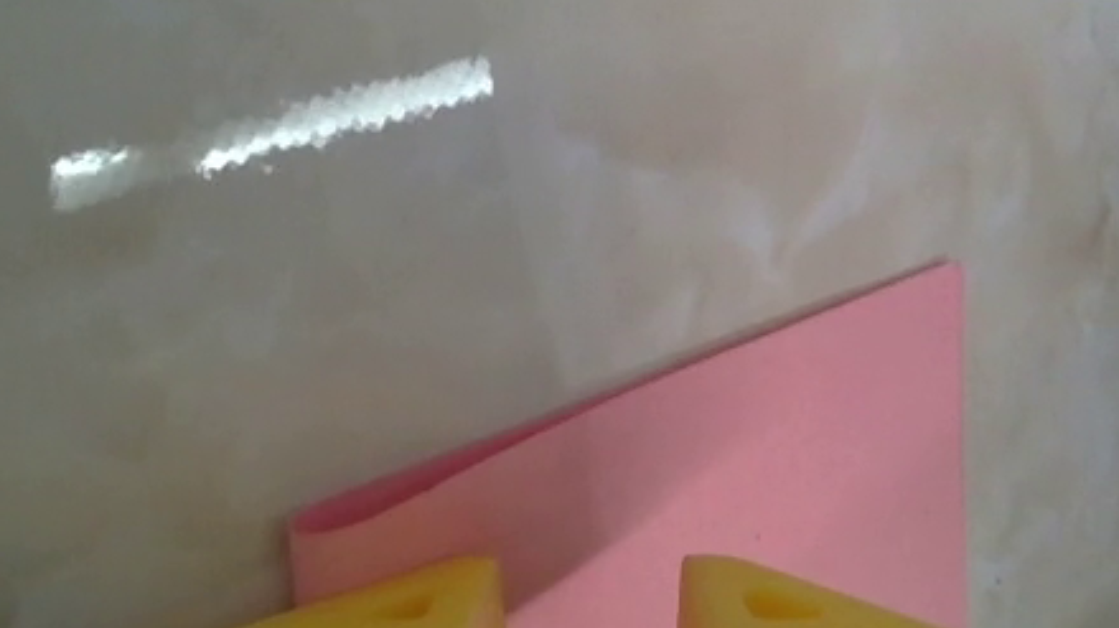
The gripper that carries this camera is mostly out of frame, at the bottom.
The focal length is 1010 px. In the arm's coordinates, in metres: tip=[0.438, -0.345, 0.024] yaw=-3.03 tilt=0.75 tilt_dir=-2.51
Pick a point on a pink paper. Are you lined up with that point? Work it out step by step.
Pink paper: pixel (802, 453)
Where the gripper would land, going straight down: (554, 580)
Offset right in the image ≈ 0.036 m
Offset up in the image ≈ 0.006 m
Image right, in the arm's axes = (cos(yaw), sin(yaw)) = (cos(-3.03), sin(-3.03)) = (-0.994, -0.111)
Image up, in the arm's axes = (-sin(yaw), cos(yaw)) = (0.111, -0.994)
Move = offset right × image right + offset up × image up = 0.036 × (-0.994, -0.111) + 0.006 × (0.111, -0.994) = (-0.035, -0.010) m
Target = tip + move = (0.438, -0.345) + (-0.035, -0.010) = (0.403, -0.355) m
Distance to move = √((-0.035)² + (-0.010)²) = 0.036 m
Lined up (within 0.02 m)? 0.036 ≥ 0.02, so no
